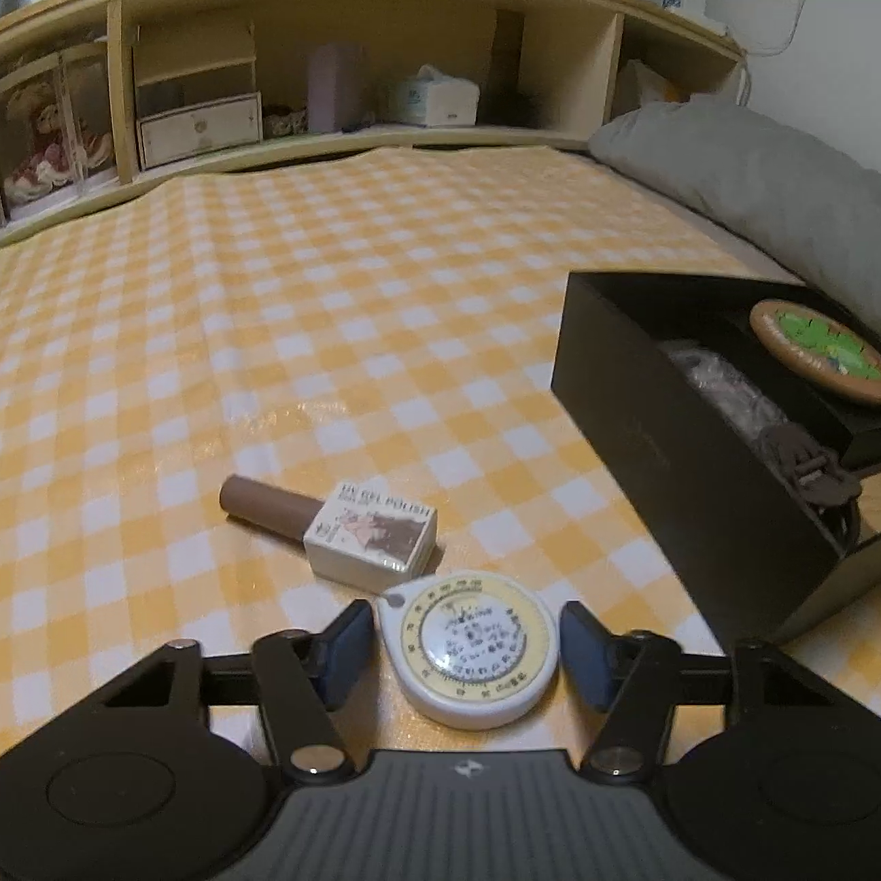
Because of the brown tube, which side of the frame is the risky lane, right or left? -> Left.
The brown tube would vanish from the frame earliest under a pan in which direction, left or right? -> Right.
